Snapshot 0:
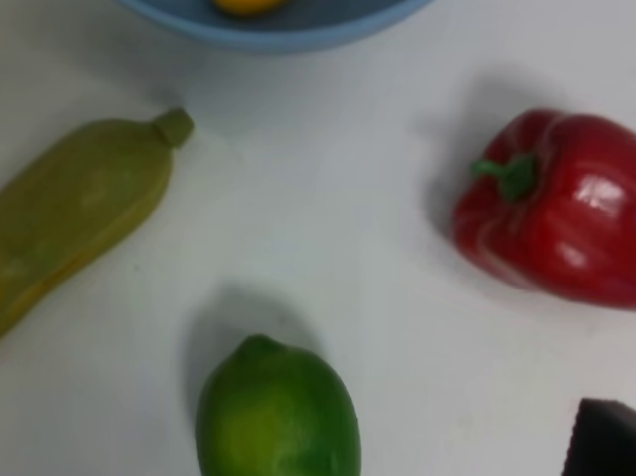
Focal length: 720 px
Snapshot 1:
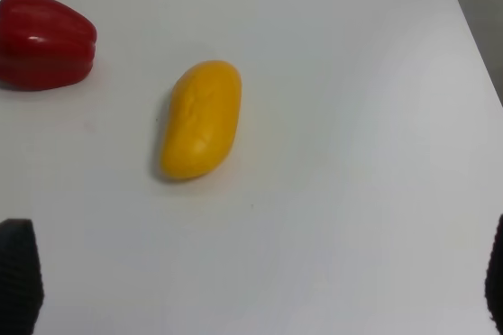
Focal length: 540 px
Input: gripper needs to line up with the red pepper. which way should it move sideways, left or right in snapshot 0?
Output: right
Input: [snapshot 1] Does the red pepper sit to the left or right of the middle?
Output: left
